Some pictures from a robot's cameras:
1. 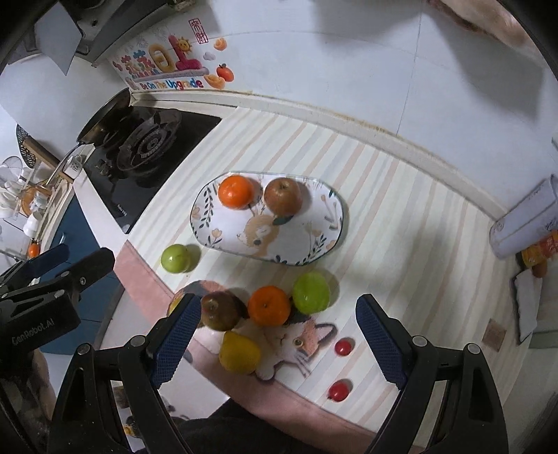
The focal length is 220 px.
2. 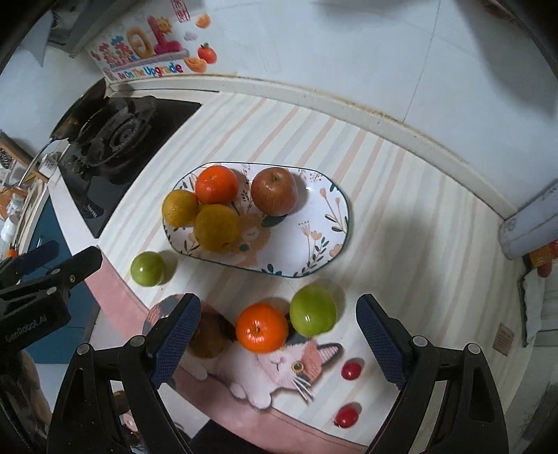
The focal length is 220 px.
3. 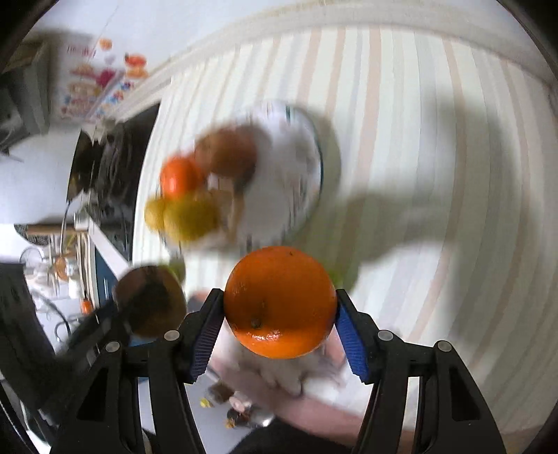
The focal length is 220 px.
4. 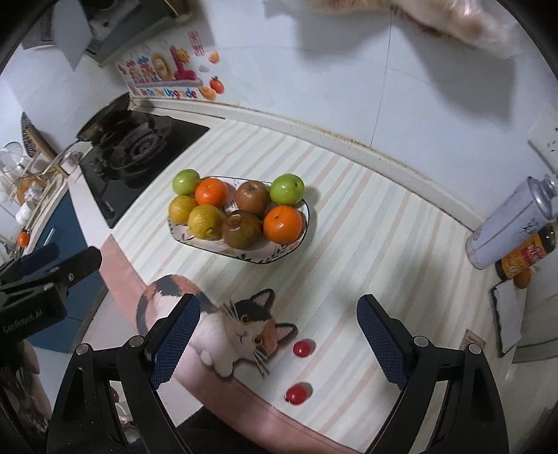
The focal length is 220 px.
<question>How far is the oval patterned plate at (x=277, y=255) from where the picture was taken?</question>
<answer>approximately 344mm</answer>
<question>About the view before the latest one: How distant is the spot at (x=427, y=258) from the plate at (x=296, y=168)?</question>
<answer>approximately 148mm</answer>
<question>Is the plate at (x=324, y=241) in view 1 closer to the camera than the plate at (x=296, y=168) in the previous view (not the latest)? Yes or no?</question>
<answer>no</answer>
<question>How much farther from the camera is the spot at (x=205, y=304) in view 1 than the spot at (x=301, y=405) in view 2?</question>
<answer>73mm</answer>
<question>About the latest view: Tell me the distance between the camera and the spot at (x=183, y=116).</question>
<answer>approximately 636mm</answer>
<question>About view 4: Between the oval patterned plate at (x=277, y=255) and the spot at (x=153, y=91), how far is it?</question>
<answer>approximately 930mm</answer>
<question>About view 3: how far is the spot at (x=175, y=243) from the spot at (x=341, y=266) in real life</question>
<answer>approximately 177mm</answer>
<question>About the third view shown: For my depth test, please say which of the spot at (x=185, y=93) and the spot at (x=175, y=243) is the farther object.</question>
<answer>the spot at (x=185, y=93)</answer>
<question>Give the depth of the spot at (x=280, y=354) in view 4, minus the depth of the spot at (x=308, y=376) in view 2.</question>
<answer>53mm</answer>
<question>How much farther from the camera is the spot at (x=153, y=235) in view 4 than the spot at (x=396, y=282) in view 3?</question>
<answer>254mm</answer>
